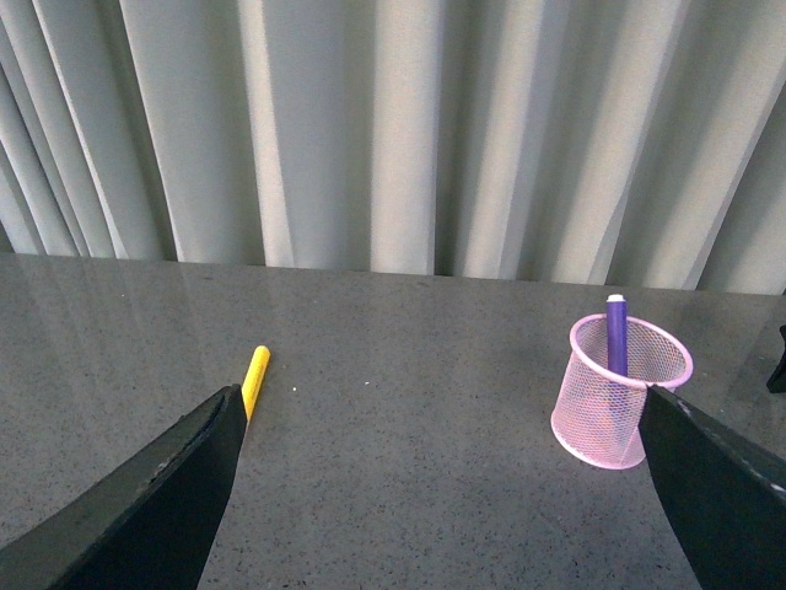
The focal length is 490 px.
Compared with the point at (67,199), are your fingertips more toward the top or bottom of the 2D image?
The fingertips are closer to the bottom edge than the point at (67,199).
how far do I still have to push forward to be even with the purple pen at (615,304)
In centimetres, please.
Close to 26.4 centimetres.
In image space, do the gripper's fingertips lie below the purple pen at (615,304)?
Yes.
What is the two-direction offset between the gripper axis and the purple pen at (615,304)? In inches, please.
You'd move 6.8 inches to the right and 5.1 inches down.
